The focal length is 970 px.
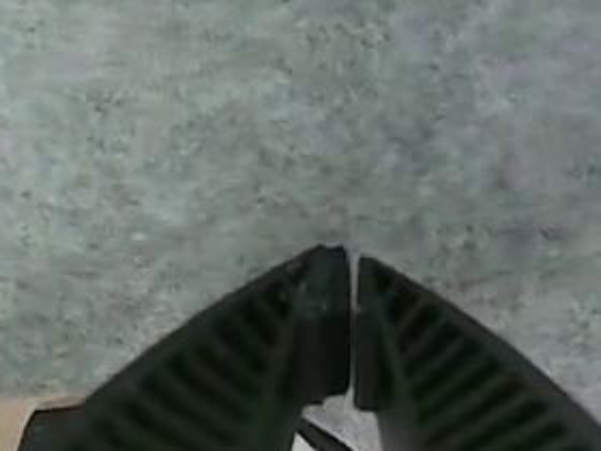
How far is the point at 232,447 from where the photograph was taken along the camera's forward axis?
0.100 metres

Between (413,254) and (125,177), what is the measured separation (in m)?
0.071

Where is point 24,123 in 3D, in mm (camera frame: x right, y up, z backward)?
(-63, 24, -233)

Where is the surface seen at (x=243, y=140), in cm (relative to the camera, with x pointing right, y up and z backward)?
(-1.3, 2.0, -22.9)

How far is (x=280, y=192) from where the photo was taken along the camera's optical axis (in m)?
0.233

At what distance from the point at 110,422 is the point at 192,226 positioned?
14.1cm

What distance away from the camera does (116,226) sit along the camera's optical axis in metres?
0.242

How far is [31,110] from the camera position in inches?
9.10

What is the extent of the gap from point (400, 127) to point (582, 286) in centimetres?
6.2

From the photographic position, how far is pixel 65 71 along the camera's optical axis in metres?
0.226

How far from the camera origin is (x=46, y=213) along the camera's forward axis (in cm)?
24.3

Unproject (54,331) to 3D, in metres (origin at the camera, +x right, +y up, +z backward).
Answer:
(-0.061, -0.026, -0.256)

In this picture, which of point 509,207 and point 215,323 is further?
point 509,207

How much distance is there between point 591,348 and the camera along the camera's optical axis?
24.4cm

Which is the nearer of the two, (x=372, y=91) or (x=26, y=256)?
(x=372, y=91)

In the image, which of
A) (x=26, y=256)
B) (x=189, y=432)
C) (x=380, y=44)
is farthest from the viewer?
(x=26, y=256)

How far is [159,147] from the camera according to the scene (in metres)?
0.232

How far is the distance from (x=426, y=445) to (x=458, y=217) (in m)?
0.138

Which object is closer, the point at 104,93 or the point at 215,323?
the point at 215,323

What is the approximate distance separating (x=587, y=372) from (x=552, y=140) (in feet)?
0.212

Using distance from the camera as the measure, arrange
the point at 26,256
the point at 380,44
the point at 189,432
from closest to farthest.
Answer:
the point at 189,432, the point at 380,44, the point at 26,256

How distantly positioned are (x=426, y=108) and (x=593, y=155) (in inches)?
1.63

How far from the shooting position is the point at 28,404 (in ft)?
0.884
